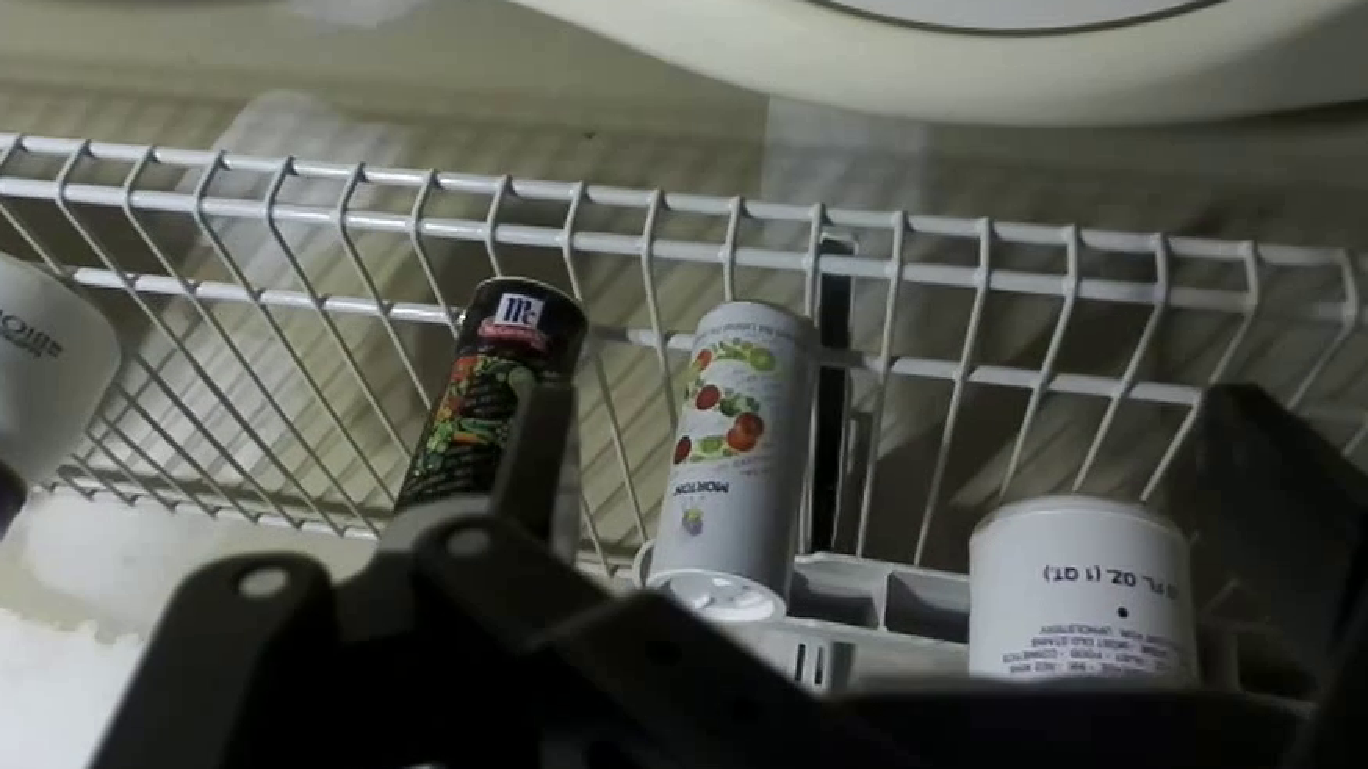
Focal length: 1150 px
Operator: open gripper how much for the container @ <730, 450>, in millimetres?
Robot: 39 mm
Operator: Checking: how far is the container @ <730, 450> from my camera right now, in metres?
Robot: 0.328 m
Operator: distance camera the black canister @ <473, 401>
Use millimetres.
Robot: 344 mm
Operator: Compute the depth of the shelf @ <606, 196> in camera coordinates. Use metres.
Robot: 0.365 m
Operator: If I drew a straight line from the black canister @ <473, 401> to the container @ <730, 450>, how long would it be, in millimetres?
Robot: 79 mm
